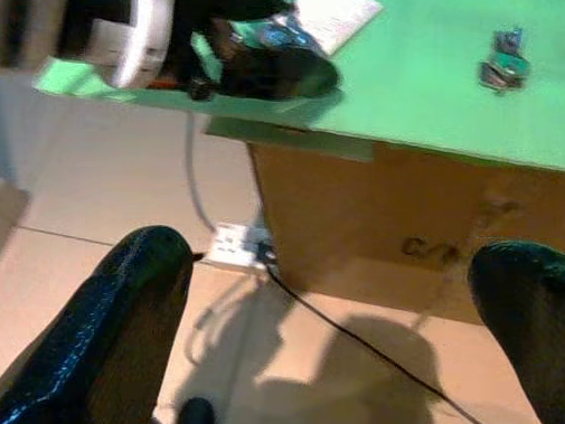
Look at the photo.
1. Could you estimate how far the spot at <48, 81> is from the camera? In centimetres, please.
It's about 29.9 cm away.
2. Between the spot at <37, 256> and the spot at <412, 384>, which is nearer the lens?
The spot at <412, 384> is nearer the lens.
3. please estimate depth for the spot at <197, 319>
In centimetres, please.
79.3 cm or so.
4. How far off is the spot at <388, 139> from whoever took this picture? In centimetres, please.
It's 25.1 cm away.
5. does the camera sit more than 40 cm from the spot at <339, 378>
yes
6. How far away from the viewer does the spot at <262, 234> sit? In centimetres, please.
The depth is 82.5 cm.
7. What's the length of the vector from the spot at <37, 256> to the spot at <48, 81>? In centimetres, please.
~69.2 cm
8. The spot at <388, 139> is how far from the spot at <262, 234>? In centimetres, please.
About 58.8 cm apart.
